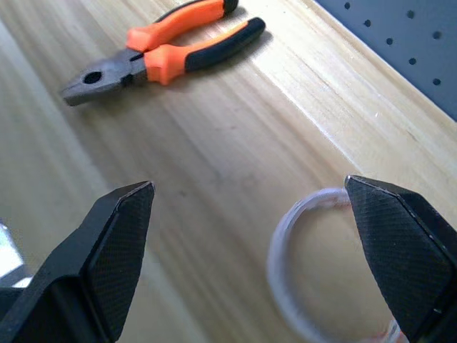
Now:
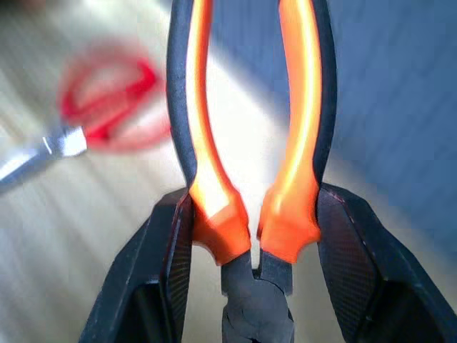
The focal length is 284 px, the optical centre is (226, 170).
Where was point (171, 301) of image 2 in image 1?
on the gripper
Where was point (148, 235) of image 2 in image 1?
on the gripper
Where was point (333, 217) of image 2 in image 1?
on the gripper
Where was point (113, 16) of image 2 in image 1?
out of view
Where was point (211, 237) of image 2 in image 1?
moved
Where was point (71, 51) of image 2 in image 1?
out of view
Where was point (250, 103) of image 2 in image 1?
out of view
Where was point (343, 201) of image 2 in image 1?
on the gripper
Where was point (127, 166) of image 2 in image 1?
out of view
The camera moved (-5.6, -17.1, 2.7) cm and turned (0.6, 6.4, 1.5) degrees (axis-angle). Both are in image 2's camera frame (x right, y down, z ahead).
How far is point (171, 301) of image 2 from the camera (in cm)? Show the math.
Match in image 1: it moves with the camera, so can't triangulate
Depth: about 6.5 cm
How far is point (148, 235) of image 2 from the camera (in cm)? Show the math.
Match in image 1: it moves with the camera, so can't triangulate
Depth: about 6.9 cm
